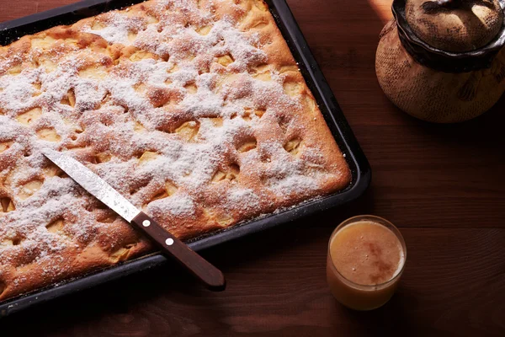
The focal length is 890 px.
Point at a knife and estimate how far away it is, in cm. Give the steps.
Position in the image: (138, 220)
Edge pixels: (44, 149), (224, 287)
Apparent size = √((224 - 44)² + (287 - 149)²) = 227 px
Actual size ≈ 21.0 cm
Distance = focal length × actual size / apparent size = 890 × 21.0 / 227 = 82.3 cm
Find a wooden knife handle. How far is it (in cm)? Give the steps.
Position in the image: (181, 253)
Edge pixels: (135, 216), (225, 287)
Apparent size = √((225 - 135)² + (287 - 216)²) = 115 px
Actual size ≈ 10.3 cm
Distance = focal length × actual size / apparent size = 890 × 10.3 / 115 = 79.7 cm
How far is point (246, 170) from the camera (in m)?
0.871
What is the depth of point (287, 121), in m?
0.904
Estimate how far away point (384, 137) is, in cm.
94.4
